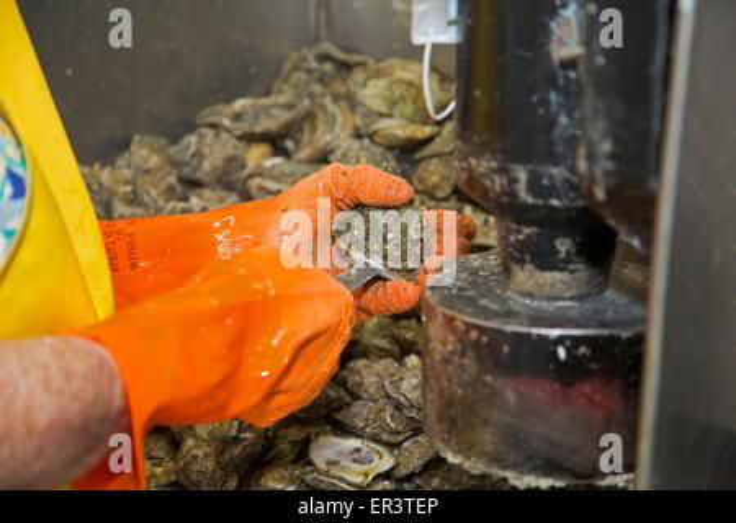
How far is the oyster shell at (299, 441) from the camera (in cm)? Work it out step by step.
Opposite edges: (269, 443), (327, 429)
Physical size ~ 14.6 cm
Size in the image = sqrt((327 - 269)**2 + (443 - 429)**2) = 60 px
Focal length ~ 690 px
Depth = focal length * physical size / size in the image = 690 * 14.6 / 60 = 167.9 cm
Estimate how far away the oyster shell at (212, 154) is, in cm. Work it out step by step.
Opposite edges: (168, 157), (246, 157)
Physical size ~ 29.4 cm
Size in the image = 246 - 168 = 78 px
Depth = focal length * physical size / size in the image = 690 * 29.4 / 78 = 260.1 cm
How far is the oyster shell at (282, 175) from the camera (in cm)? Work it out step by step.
Opposite edges: (247, 198), (318, 163)
Physical size ~ 28.9 cm
Size in the image = sqrt((318 - 247)**2 + (198 - 163)**2) = 79 px
Depth = focal length * physical size / size in the image = 690 * 28.9 / 79 = 252.4 cm
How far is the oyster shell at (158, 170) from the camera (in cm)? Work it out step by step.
Opposite edges: (146, 135), (164, 213)
Physical size ~ 30.0 cm
Size in the image = sqrt((164 - 146)**2 + (213 - 135)**2) = 80 px
Depth = focal length * physical size / size in the image = 690 * 30.0 / 80 = 258.8 cm
